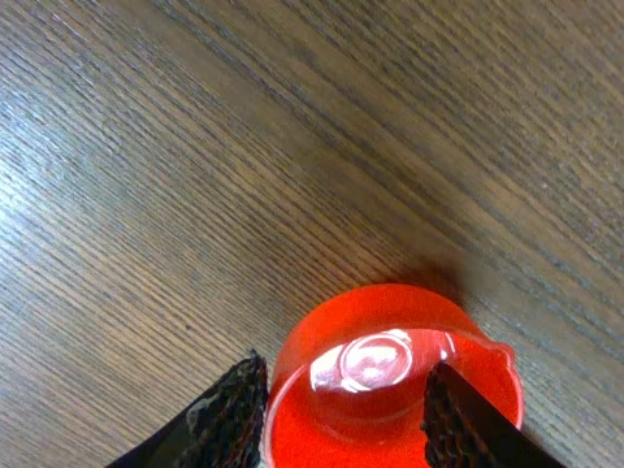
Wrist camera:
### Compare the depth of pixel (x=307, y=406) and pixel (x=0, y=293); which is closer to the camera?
pixel (x=307, y=406)

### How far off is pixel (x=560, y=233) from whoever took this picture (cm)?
10.9

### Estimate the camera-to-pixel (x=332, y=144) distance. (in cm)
11.0

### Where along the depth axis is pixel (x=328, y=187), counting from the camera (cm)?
11.2

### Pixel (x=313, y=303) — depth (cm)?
12.0

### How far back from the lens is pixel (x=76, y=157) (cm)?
11.7

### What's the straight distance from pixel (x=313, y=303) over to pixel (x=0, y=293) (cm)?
8.9

